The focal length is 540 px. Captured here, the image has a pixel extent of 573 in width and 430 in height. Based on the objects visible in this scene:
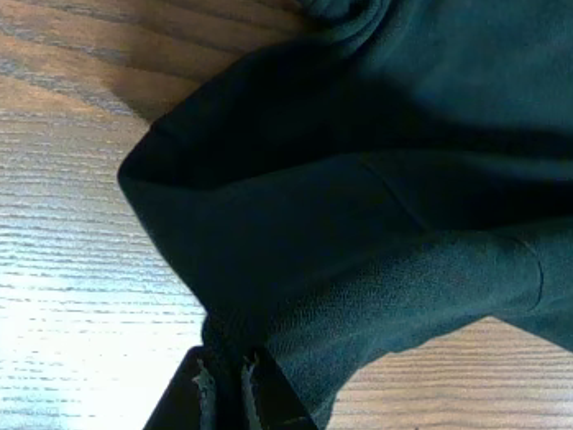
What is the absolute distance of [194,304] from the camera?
245mm

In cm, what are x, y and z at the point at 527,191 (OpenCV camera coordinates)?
(11.9, -1.2, 27.9)

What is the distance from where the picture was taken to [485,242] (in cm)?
25.3

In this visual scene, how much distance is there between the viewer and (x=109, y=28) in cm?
20.6

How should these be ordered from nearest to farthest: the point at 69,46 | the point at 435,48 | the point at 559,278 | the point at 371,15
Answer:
the point at 69,46, the point at 371,15, the point at 435,48, the point at 559,278

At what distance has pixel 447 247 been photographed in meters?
0.240

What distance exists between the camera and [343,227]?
0.233 metres

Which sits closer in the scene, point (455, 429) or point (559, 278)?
point (559, 278)

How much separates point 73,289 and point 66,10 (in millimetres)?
116

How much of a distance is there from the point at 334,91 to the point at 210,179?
0.068 meters

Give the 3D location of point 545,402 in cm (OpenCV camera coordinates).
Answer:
(14.8, 10.8, 33.0)

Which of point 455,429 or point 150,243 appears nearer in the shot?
point 150,243

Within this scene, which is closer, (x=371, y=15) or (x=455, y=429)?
(x=371, y=15)

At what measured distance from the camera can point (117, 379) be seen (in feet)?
0.787

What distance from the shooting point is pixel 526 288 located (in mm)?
271

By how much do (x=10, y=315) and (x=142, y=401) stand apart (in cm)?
7.2

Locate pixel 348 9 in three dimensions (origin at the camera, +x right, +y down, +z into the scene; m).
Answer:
(0.026, -0.089, 0.229)

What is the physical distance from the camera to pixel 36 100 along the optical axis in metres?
0.203

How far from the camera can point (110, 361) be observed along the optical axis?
0.237m

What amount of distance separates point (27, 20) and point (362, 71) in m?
0.143

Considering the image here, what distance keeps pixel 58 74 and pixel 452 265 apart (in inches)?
7.25

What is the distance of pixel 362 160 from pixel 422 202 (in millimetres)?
36

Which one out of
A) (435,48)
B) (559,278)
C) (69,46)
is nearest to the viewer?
(69,46)
